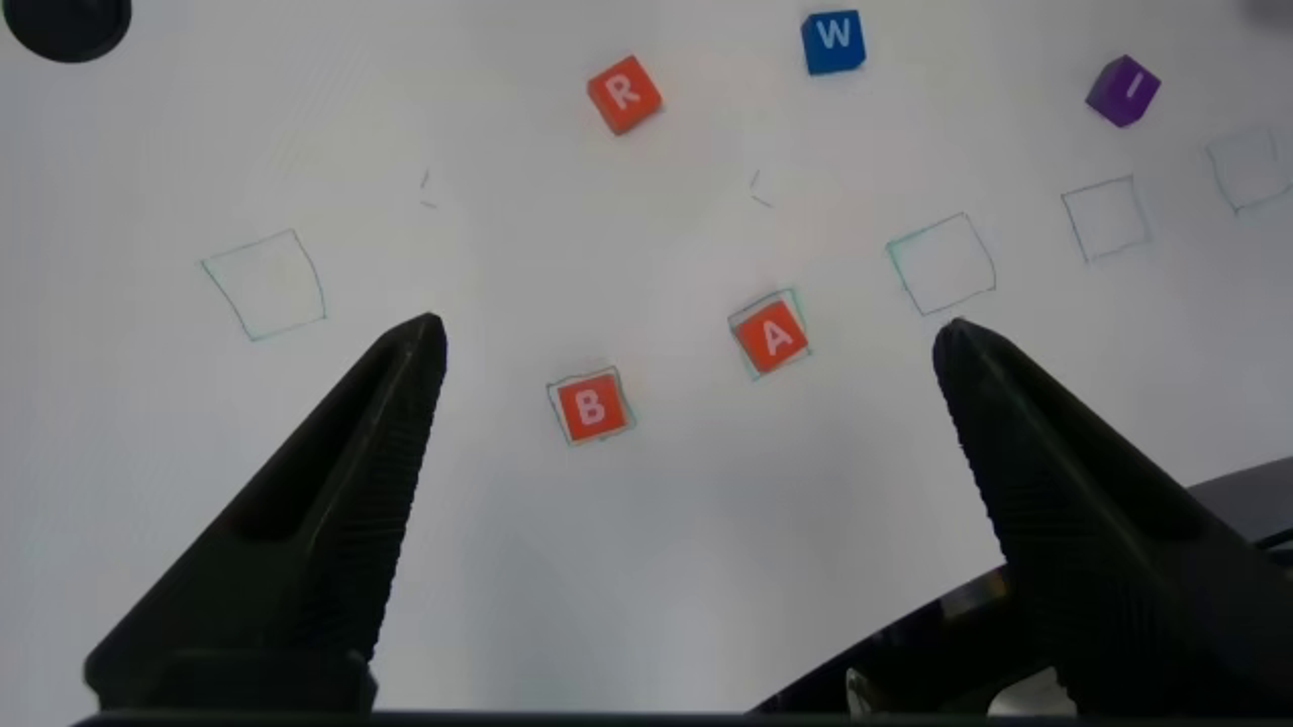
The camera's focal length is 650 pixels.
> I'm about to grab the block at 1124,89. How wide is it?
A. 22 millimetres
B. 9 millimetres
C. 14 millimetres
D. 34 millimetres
D
